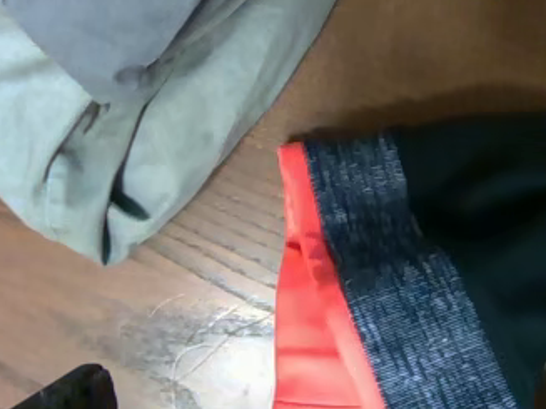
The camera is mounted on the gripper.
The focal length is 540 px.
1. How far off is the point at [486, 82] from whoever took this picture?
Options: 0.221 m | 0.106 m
0.221 m
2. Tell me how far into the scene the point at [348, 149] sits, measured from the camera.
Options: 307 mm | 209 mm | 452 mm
209 mm
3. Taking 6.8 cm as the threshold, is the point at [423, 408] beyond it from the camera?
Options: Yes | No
Yes
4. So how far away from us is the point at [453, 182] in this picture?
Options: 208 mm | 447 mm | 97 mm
208 mm
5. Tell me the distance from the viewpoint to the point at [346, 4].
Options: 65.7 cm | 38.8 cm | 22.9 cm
22.9 cm
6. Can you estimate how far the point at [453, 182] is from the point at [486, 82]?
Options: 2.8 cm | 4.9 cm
4.9 cm
